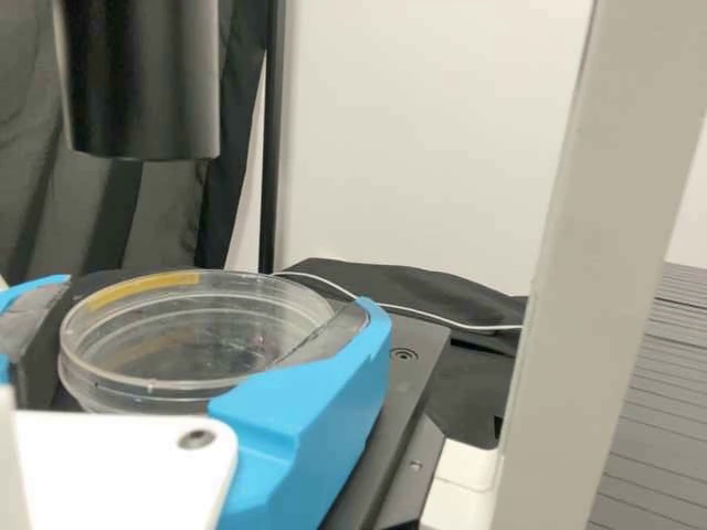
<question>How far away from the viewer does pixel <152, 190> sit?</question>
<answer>95.7 centimetres</answer>
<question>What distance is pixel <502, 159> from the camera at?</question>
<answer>76.1 centimetres</answer>
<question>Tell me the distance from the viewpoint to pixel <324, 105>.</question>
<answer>84.0 centimetres</answer>
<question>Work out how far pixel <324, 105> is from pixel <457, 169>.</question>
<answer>25.0 centimetres</answer>
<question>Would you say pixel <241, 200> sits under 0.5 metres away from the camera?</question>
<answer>No</answer>
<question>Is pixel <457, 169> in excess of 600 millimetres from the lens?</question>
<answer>Yes</answer>
